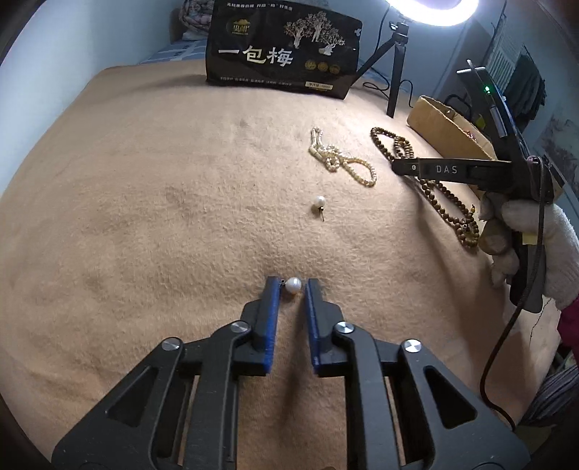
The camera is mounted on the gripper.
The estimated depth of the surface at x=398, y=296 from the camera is 13.0 centimetres.
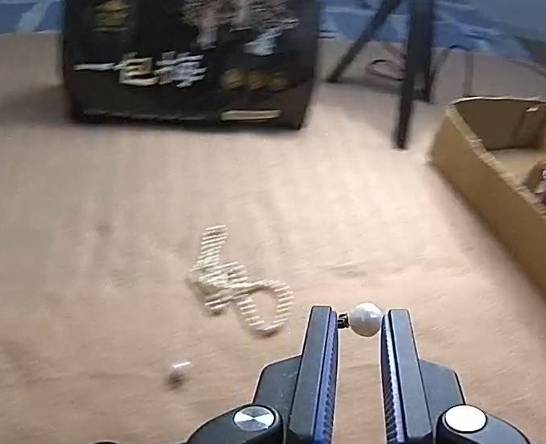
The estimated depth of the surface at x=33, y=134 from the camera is 40.6 centimetres.
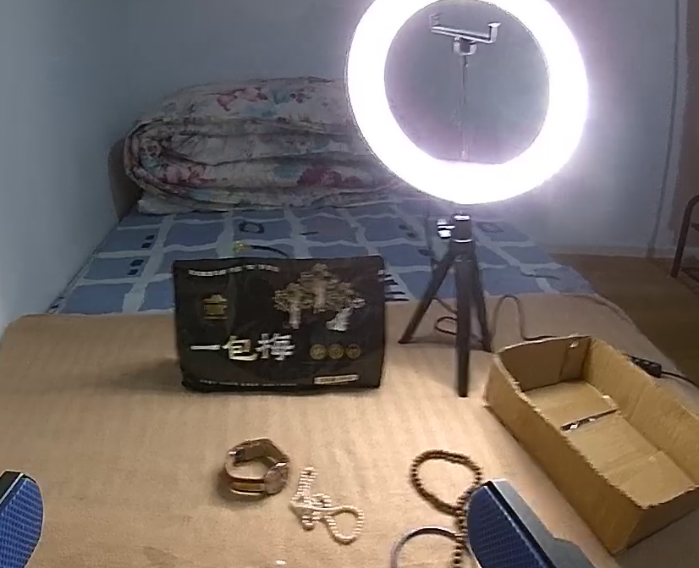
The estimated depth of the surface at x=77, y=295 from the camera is 83.3 centimetres.
